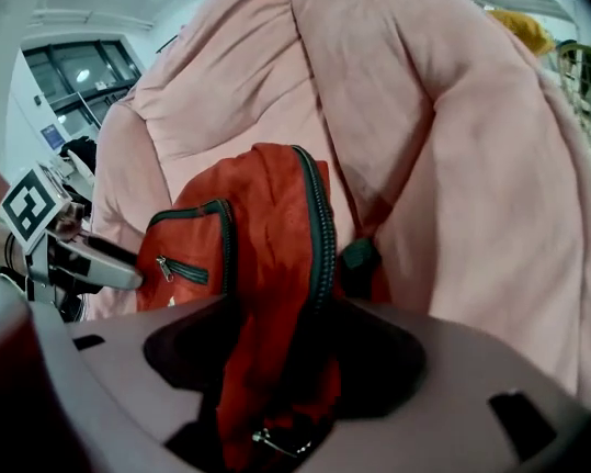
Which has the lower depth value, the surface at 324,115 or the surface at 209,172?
the surface at 209,172
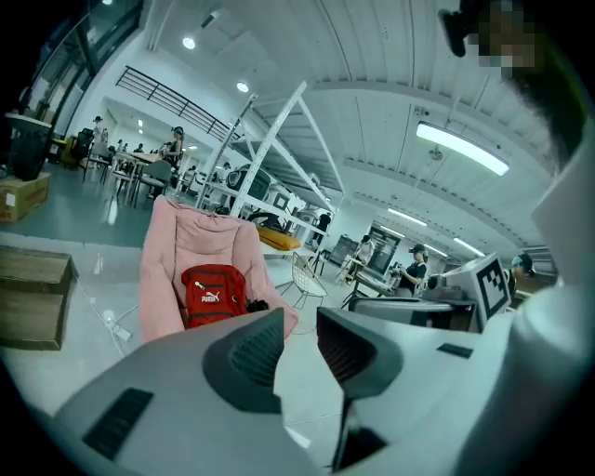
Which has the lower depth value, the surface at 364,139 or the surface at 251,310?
the surface at 251,310
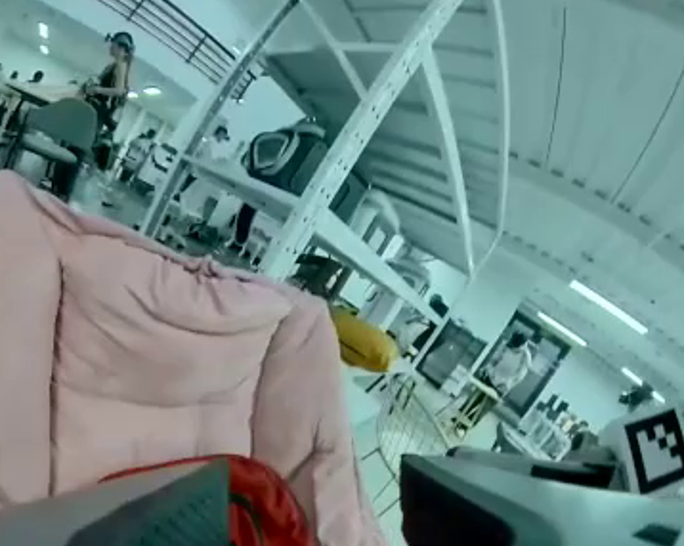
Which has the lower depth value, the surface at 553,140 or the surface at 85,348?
the surface at 85,348
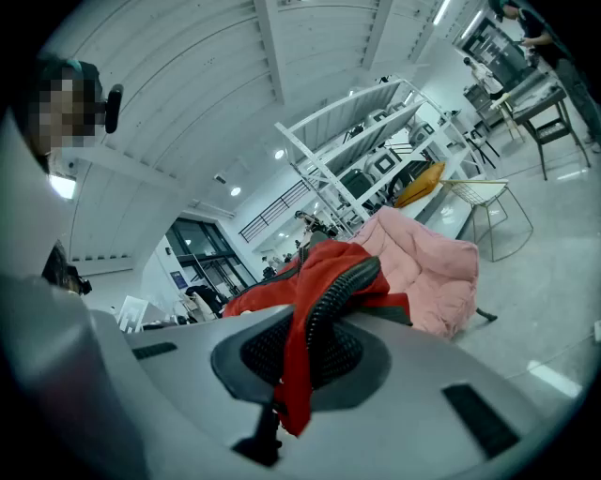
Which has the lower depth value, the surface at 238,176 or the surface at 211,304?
the surface at 211,304
